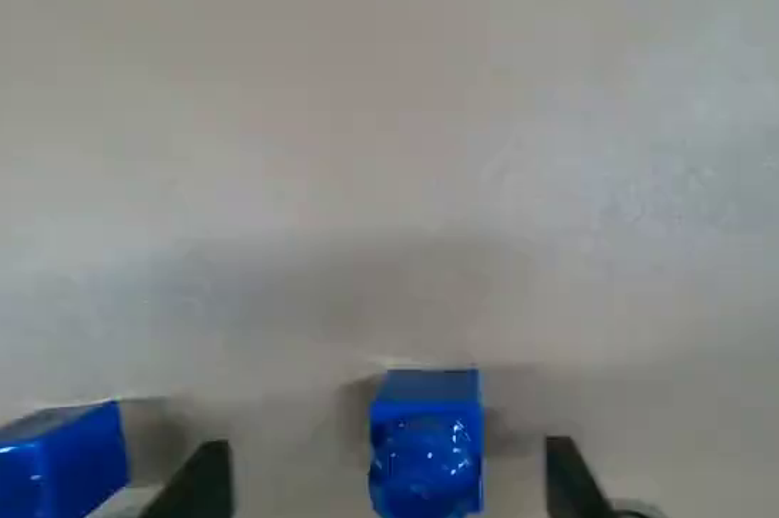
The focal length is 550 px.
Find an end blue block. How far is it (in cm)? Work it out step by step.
Pixel: (425, 463)
Edges: (370, 452), (483, 452)
Size in pixels = 483 - 370 = 113 px
True size ~ 3.0 cm
Distance from the camera = focal length * true size / size in pixels = 550 * 3.0 / 113 = 14.6 cm
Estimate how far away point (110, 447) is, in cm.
18.5
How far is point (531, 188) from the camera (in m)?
0.182
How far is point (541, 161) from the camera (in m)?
0.182
